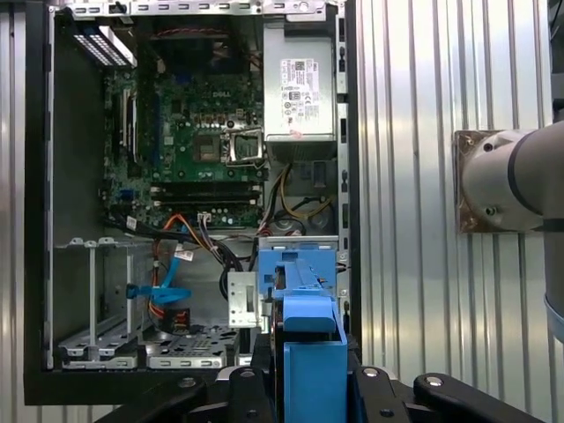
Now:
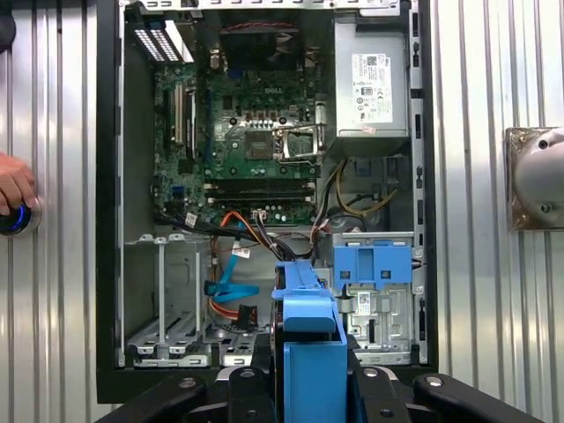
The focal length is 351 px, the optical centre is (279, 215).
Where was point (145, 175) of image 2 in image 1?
[93, 179]
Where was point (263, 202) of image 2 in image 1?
[210, 205]
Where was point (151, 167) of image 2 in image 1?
[100, 171]
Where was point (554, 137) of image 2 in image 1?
[498, 141]
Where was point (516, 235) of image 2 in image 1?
[465, 238]
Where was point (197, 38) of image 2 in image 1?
[138, 43]
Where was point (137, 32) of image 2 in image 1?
[77, 37]
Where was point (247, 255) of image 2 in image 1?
[190, 257]
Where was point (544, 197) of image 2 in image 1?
[488, 200]
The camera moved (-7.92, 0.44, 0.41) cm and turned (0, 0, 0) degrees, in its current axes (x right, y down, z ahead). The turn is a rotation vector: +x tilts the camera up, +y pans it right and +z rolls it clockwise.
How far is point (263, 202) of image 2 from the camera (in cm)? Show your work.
In image 1: (210, 205)
Lens distortion: small
With the camera's turn undone = (210, 205) rotated by (0, 0, 0) degrees = (210, 205)
Parallax in x = 210 − 263 = -53 px
Pixels from centre = 210 − 279 = -69 px
Depth = (focal length × move right − pixels from centre × move ahead) ÷ parallax = (351 × (-7.92) − (-69) × 0.41) ÷ (-53) = (-2779.92 − (-28.29)) ÷ (-53) = -2751.63 ÷ (-53) = 51.9 cm
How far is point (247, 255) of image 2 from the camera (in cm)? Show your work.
In image 1: (190, 257)
Lens distortion: small
With the camera's turn undone = (190, 257) rotated by (0, 0, 0) degrees = (190, 257)
Parallax in x = 190 − 247 = -57 px
Pixels from centre = 190 − 279 = -89 px
Depth = (focal length × move right − pixels from centre × move ahead) ÷ parallax = (351 × (-7.92) − (-89) × 0.41) ÷ (-57) = (-2779.92 − (-36.49)) ÷ (-57) = -2743.43 ÷ (-57) = 48.1 cm
